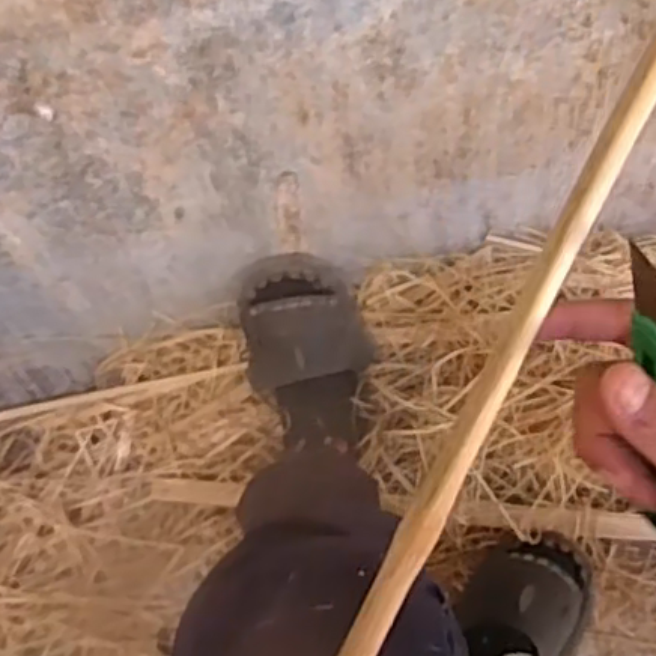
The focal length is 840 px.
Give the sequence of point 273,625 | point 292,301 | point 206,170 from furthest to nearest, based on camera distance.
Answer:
point 292,301
point 206,170
point 273,625

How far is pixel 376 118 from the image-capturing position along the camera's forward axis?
2.573 ft

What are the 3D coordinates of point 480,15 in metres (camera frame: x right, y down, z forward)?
(0.132, -0.270, 0.708)

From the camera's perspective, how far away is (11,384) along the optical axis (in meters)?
1.049

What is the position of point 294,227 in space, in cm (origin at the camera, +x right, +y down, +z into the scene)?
(-3.6, -10.7, 90.0)

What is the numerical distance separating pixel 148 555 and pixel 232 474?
0.135 m

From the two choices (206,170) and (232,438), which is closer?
(206,170)

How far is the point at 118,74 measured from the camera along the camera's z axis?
2.273 feet

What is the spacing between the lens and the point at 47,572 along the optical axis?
1.042 meters

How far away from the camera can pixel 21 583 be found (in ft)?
3.373

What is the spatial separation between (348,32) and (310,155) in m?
0.147

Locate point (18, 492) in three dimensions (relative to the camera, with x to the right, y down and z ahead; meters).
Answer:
(-0.369, 0.196, 1.051)

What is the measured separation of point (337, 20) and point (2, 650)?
79.5 centimetres

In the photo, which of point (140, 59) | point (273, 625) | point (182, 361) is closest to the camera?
point (273, 625)

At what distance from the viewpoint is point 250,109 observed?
29.38 inches

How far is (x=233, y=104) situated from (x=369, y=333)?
13.81 inches

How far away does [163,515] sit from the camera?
1060 mm

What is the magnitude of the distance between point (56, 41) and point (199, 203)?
222 mm

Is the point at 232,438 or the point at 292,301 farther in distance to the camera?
the point at 232,438

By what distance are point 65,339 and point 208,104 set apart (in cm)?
39.0

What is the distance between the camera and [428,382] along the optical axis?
37.40 inches

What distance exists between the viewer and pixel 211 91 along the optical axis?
72.1 cm
